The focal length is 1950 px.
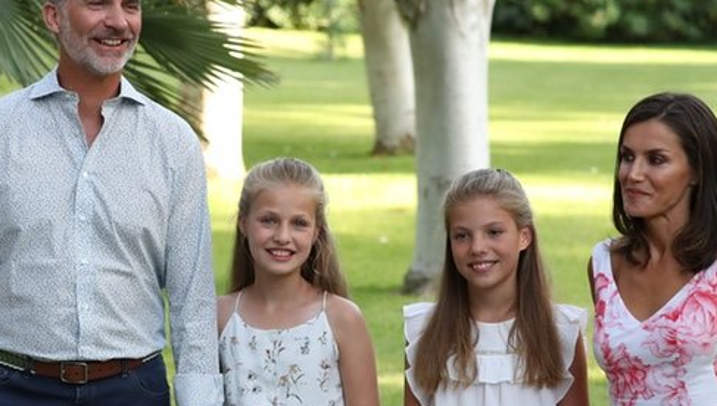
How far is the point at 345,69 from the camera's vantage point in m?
37.0

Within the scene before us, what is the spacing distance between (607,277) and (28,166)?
4.12 ft

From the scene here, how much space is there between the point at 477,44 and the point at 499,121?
44.4 ft

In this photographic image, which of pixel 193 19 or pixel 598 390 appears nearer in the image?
pixel 193 19

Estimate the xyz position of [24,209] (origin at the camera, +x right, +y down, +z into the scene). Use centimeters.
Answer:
(-69, 1, 404)

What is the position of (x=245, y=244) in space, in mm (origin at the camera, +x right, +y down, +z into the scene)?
(-259, 96, 4440)

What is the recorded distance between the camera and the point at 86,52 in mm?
4093

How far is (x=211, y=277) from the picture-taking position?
167 inches

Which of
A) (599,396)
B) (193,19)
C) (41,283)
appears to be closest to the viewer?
(41,283)

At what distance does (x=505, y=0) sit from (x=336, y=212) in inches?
1251

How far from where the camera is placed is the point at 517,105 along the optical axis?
1079 inches

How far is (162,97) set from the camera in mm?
6461

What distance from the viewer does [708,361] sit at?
162 inches

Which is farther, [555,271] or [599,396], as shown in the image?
[555,271]

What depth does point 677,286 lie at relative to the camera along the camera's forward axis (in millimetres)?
4117

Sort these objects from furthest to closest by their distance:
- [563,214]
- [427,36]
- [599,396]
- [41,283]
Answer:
1. [563,214]
2. [427,36]
3. [599,396]
4. [41,283]

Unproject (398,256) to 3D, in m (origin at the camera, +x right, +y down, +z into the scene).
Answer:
(0.28, 0.38, 13.65)

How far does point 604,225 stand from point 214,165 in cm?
462

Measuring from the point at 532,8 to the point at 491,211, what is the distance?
41522 millimetres

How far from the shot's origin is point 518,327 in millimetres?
4306

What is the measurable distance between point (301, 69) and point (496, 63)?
12.3 feet

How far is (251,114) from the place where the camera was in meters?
26.6

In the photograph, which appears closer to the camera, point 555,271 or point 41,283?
point 41,283
